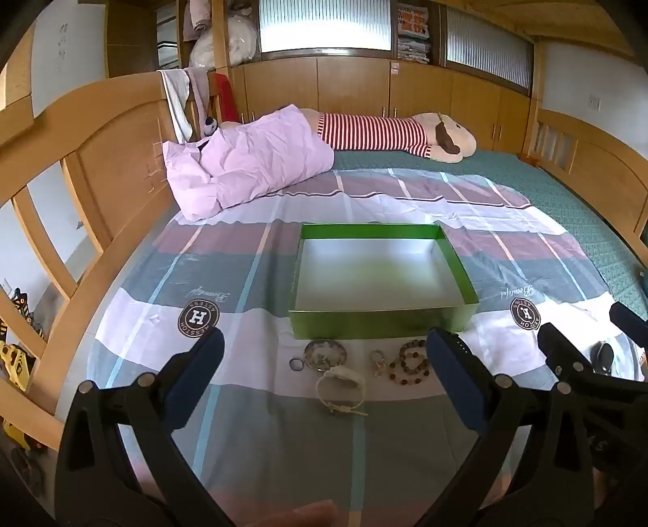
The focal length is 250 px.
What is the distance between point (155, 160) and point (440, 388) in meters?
0.850

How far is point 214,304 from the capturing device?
413 mm

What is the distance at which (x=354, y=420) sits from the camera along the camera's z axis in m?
0.264

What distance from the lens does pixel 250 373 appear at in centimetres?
30.8

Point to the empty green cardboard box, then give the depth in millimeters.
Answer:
[383, 320], 325 millimeters

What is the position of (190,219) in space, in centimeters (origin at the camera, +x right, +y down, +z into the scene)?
(-37.2, -10.5, 61.9)

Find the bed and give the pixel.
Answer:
[567,211]

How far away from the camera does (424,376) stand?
30.2 centimetres

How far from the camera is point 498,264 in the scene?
43.6cm

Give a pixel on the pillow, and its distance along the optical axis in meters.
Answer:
(247, 162), 0.672 meters

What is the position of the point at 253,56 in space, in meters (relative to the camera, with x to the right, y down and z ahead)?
(-0.369, -1.063, 0.963)

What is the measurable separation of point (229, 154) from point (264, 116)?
0.234 m

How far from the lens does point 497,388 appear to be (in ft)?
0.191

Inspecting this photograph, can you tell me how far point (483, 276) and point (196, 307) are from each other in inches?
22.38

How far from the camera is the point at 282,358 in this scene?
336 mm

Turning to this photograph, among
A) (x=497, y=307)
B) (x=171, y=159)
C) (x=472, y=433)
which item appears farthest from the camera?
(x=171, y=159)

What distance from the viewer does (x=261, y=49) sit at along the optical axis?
0.959 m

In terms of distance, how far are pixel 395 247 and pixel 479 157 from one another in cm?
106.9

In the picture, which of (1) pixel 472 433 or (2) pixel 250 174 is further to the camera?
(2) pixel 250 174

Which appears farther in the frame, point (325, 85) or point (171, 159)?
point (325, 85)
